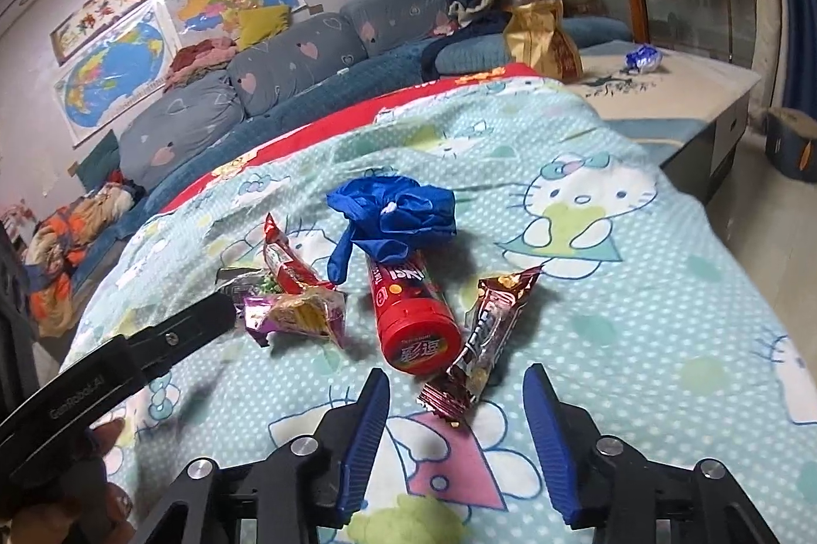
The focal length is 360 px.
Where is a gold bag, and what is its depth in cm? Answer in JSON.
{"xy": [541, 37], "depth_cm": 73.1}
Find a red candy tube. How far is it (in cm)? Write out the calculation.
Pixel: (412, 322)
Endpoints: (376, 322), (452, 311)
Span in pixels = √((452 − 376)² + (322 − 311)²) = 77 px
Actual span ≈ 3.3 cm
Distance = focal length × actual span ÷ span in pixels = 360 × 3.3 ÷ 77 = 15.4 cm
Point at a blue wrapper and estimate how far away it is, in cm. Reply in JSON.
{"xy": [642, 58], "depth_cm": 80.4}
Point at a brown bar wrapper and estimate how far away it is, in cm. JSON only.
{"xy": [488, 330], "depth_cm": 14.8}
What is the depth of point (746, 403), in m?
0.105
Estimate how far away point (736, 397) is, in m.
0.109
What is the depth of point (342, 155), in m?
0.331
